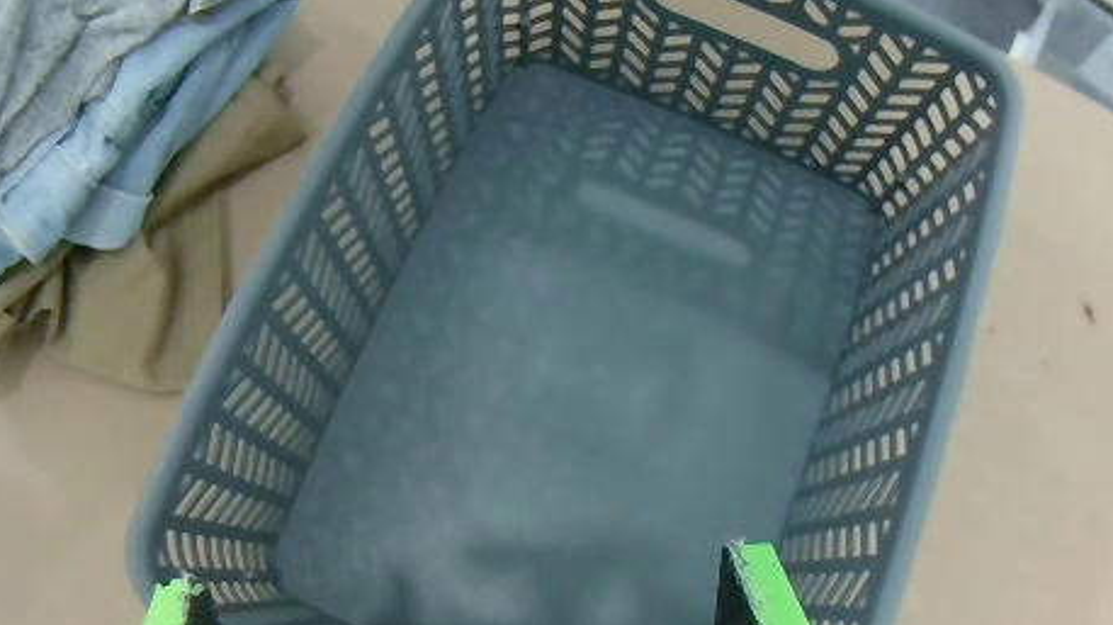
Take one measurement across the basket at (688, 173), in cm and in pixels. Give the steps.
Actual span ~ 23.2 cm
Edges: (288, 211), (929, 492)
Span in pixels = sqrt((929 - 288)**2 + (492 - 211)**2) = 700 px
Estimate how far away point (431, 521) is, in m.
0.371
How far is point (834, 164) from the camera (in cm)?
42.4
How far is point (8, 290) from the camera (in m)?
0.317
